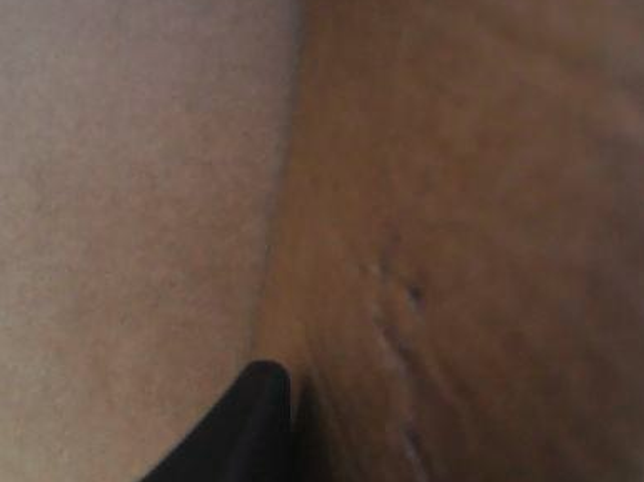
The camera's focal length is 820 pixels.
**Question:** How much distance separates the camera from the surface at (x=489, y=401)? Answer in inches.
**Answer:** 3.6

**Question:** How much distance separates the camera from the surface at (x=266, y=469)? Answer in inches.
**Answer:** 4.0

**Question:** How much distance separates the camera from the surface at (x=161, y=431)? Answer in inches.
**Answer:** 7.3

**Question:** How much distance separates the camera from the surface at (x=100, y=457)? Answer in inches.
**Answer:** 7.3

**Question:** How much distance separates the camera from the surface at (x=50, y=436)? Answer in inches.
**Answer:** 7.3

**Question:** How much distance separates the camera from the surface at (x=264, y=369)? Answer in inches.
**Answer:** 4.6

